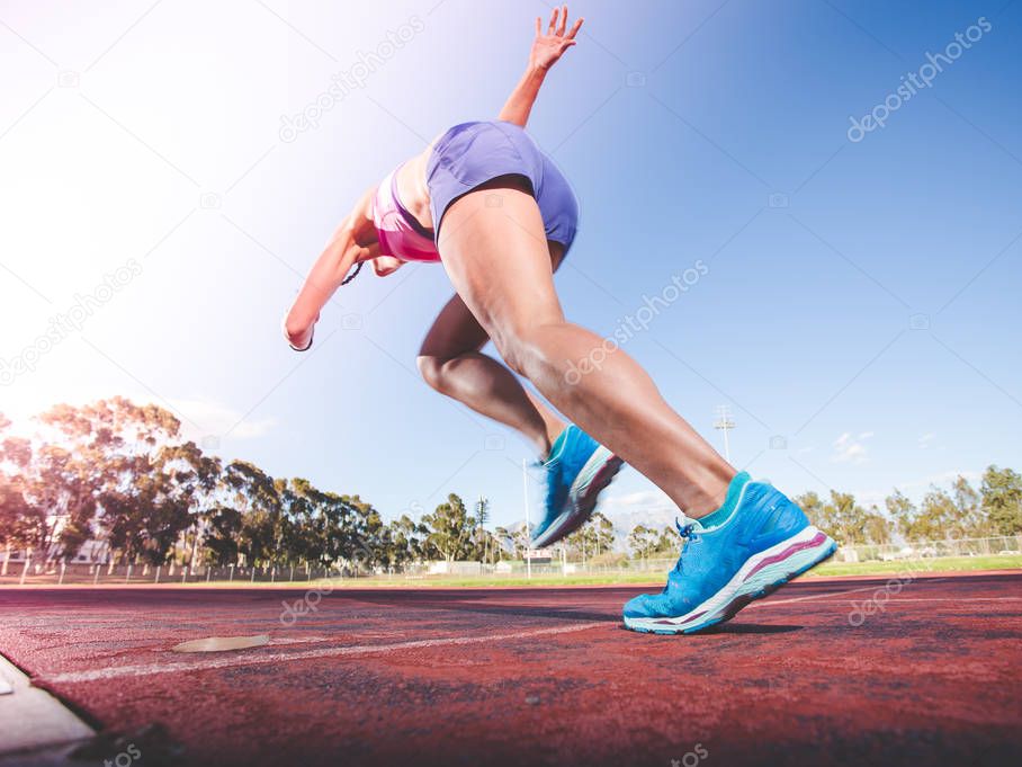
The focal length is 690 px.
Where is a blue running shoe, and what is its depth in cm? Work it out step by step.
Pixel: (733, 560)
Opposite edges: (631, 629), (801, 509)
Span in pixels = √((801 − 631)² + (629 − 509)²) = 208 px
Physical span ≈ 23.9 cm
Distance = focal length × physical span / span in pixels = 690 × 23.9 / 208 = 79.3 cm
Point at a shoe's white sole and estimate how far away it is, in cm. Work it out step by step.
Pixel: (746, 582)
Opposite edges: (631, 629), (832, 540)
Span in pixels = √((832 − 631)² + (629 − 540)²) = 220 px
Physical span ≈ 25.1 cm
Distance = focal length × physical span / span in pixels = 690 × 25.1 / 220 = 78.7 cm
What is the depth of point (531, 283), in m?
0.827
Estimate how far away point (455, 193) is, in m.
0.897
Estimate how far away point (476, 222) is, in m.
0.868
